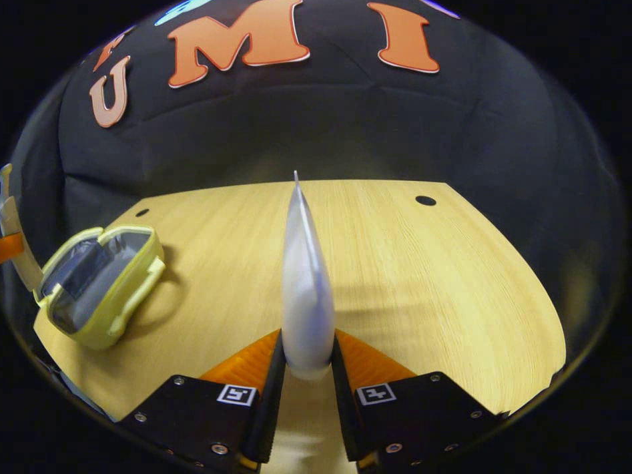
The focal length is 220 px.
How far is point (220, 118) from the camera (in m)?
0.441
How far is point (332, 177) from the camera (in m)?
0.590
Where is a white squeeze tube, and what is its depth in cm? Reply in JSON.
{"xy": [305, 288], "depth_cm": 10.0}
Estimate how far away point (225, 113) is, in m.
0.430
